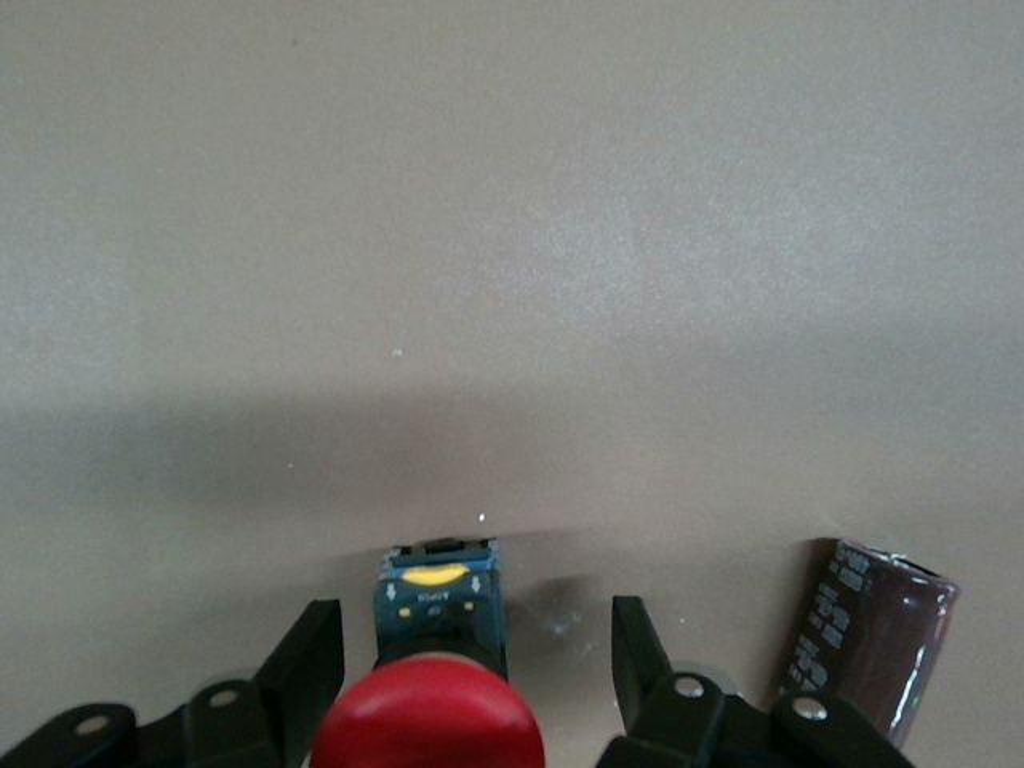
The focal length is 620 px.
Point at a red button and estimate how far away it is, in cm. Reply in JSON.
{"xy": [424, 711], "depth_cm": 10.1}
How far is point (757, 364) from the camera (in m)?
0.175
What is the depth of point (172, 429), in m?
0.164
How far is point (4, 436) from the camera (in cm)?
16.1
